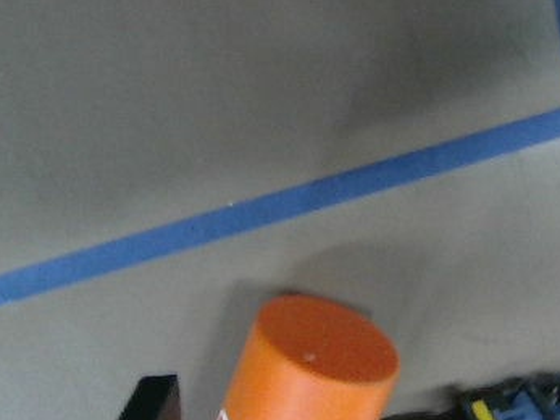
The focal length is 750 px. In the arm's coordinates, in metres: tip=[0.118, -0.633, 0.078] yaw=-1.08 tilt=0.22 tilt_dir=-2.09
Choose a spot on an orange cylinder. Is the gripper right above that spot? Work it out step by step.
Orange cylinder: pixel (318, 370)
Going straight down, the gripper lands at: (362, 225)
Offset right in the picture ≈ -0.017 m
Offset up in the picture ≈ -0.024 m
Picture right, in the arm's axes = (cos(yaw), sin(yaw)) = (cos(-1.08), sin(-1.08)) = (0.471, -0.882)
Picture up, in the arm's axes = (-sin(yaw), cos(yaw)) = (0.882, 0.471)
Move = offset right * picture right + offset up * picture up = -0.017 * (0.471, -0.882) + (-0.024) * (0.882, 0.471) = (-0.029, 0.004) m
Goal = tip + move = (0.118, -0.633) + (-0.029, 0.004) = (0.089, -0.629) m
Length of the move = sqrt((-0.029)^2 + 0.004^2) = 0.029 m
Lined up (within 0.02 m)? 0.029 >= 0.02, so no
